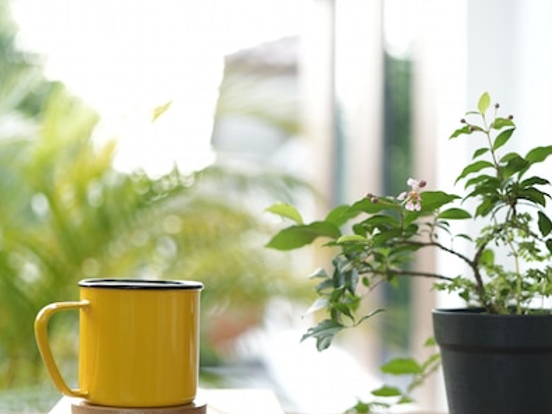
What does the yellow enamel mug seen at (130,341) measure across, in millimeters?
about 89 mm
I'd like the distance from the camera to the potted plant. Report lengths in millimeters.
about 1134 mm
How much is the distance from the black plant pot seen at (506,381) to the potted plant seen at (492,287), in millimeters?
about 83 mm
